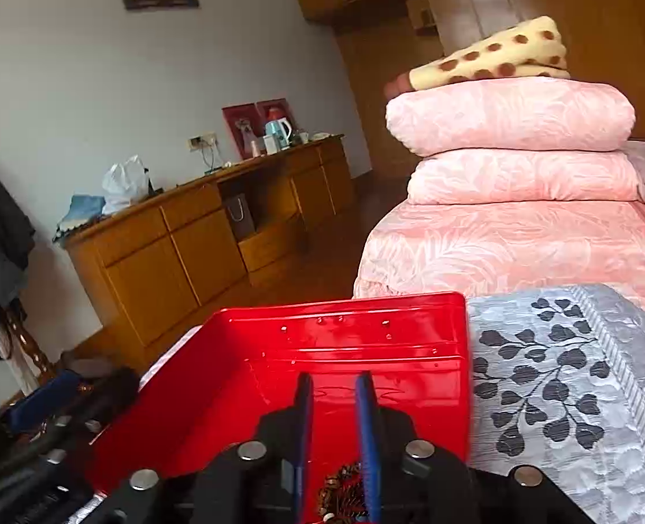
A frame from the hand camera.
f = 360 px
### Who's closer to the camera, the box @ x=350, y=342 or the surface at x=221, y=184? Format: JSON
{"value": "box @ x=350, y=342"}

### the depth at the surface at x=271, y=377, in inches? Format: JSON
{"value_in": 13.5}

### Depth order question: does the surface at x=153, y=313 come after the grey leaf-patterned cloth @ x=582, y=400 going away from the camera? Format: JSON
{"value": true}

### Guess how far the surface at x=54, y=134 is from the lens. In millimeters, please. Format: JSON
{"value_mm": 1438}

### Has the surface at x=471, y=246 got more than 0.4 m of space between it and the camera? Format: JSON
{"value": true}

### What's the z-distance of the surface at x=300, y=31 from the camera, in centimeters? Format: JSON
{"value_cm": 318.2}

